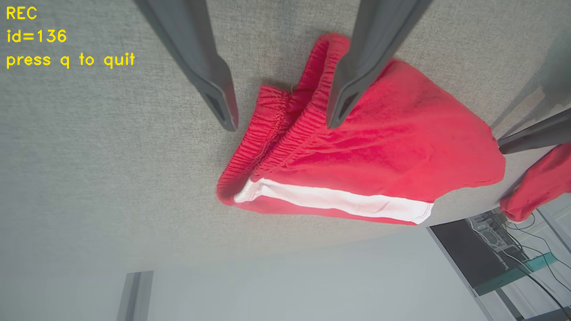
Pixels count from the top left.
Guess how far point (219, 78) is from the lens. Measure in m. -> Around 0.076 m.
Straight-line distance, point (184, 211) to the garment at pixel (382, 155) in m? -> Around 0.195 m.
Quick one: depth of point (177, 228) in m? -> Around 0.244 m.
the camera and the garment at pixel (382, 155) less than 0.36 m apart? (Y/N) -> Y.
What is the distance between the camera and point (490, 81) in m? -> Around 0.190 m.
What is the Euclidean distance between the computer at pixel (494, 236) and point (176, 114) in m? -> Around 1.408 m.
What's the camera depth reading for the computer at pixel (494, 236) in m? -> Around 0.998 m.
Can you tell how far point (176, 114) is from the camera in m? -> Around 0.145 m.
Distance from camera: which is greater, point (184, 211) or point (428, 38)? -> Point (184, 211).
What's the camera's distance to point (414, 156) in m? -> Around 0.197 m.
